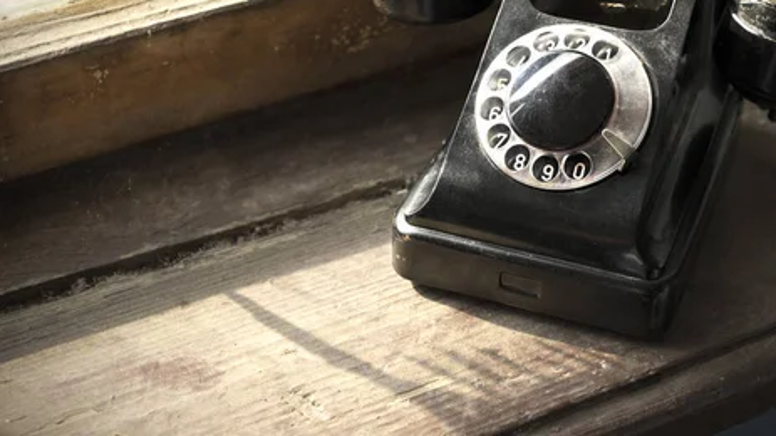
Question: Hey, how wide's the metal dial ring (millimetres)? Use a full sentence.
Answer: The metal dial ring measures 74 millimeters across.

